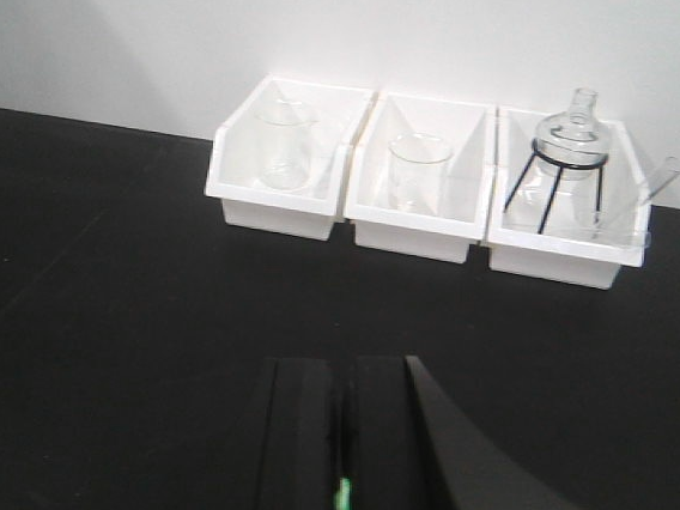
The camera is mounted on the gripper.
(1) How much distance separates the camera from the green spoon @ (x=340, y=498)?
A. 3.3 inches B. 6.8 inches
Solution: A
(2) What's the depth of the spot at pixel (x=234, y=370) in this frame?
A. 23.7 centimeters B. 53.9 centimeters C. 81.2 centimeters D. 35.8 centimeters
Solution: B
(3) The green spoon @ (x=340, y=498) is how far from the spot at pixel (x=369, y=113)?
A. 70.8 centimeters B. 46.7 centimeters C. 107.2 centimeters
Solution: A
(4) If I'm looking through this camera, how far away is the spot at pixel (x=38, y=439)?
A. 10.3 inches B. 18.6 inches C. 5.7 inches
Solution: B
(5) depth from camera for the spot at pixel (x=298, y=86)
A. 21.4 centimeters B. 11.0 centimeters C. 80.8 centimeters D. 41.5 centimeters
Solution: C
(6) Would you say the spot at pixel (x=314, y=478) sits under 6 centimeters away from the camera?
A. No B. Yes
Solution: A
